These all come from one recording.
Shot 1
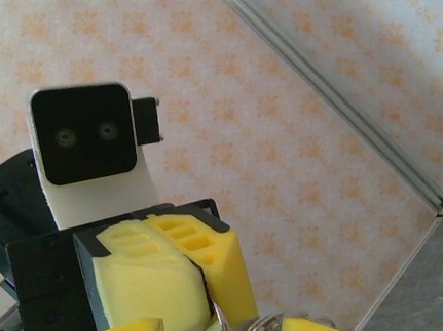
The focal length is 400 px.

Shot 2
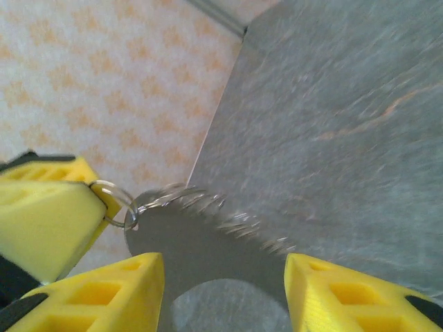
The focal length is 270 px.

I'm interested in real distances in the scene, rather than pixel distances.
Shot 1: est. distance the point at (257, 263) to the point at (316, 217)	16.0 cm
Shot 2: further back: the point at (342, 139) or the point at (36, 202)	the point at (342, 139)
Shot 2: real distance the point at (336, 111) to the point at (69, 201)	31.5 cm
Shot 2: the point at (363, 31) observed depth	34.2 cm
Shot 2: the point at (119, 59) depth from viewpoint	65.2 cm
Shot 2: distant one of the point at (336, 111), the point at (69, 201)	the point at (336, 111)
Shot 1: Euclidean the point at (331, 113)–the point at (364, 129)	7.8 cm
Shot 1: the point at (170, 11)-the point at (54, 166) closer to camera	the point at (54, 166)
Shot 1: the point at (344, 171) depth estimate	85.9 cm
